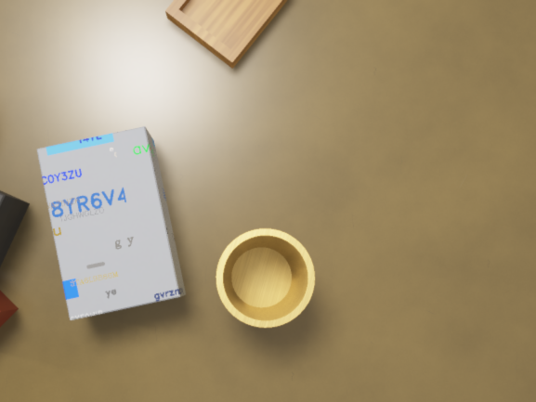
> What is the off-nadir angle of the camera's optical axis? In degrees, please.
7
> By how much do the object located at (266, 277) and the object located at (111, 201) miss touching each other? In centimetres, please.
2.7
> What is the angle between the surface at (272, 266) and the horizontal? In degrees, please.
0
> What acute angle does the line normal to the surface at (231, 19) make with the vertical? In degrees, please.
0
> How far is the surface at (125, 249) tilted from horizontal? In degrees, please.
0
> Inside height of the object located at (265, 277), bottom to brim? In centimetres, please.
6.9
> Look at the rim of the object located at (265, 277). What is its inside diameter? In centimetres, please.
5.4
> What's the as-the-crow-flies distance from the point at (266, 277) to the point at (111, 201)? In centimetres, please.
12.5
